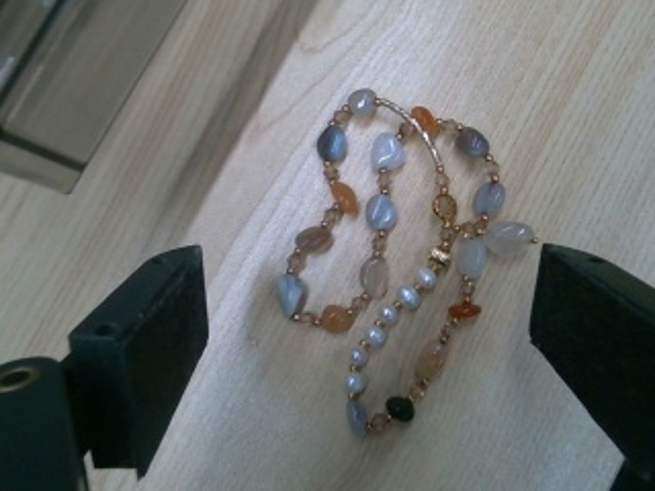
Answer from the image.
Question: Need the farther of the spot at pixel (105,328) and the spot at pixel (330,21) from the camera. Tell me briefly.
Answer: Probably the spot at pixel (330,21).

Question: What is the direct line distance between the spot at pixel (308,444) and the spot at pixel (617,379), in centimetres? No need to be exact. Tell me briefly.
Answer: Roughly 8 cm in a straight line.

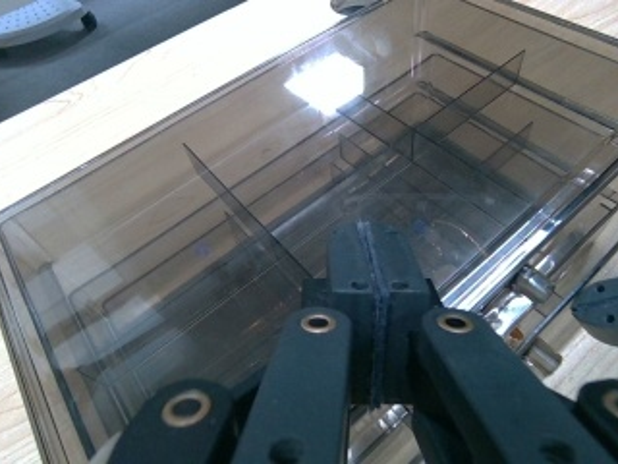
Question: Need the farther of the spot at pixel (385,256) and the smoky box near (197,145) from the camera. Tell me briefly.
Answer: Probably the smoky box near (197,145).

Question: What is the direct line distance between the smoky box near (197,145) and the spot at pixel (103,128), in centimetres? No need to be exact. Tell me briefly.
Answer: Roughly 19 cm in a straight line.

